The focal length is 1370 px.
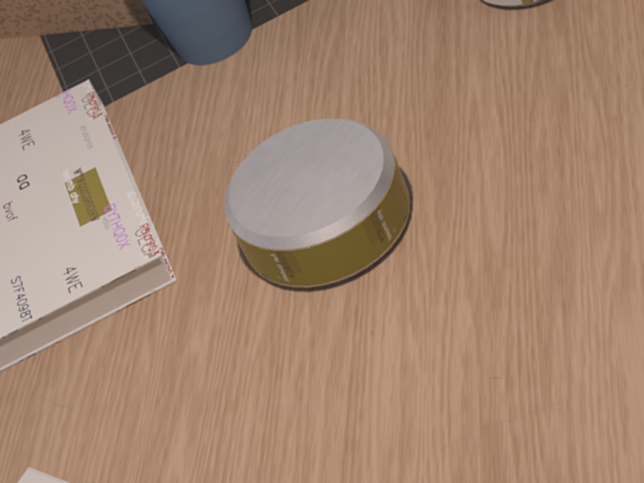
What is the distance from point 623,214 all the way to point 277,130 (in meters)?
0.204

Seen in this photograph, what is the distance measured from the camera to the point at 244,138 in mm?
733

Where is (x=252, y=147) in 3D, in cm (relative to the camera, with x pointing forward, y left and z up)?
(72.6, 3.7, 5.0)

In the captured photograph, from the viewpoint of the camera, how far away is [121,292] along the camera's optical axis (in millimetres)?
668

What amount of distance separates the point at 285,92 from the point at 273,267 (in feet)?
0.484

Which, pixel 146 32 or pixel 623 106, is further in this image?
pixel 146 32

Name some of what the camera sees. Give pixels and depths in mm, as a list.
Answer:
- can (317, 202): 627 mm

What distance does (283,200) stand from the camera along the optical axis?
0.636 metres

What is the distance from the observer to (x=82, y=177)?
722mm

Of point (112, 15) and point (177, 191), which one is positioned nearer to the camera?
point (177, 191)

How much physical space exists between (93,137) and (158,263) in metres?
0.112

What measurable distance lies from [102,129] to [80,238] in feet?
0.271

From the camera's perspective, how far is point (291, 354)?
617 mm

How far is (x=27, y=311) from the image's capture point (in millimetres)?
664

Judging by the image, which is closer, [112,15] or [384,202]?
[384,202]

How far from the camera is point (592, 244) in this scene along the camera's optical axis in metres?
0.604

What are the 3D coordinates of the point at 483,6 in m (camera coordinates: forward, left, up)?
(0.744, -0.088, 0.128)

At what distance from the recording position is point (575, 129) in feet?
2.155
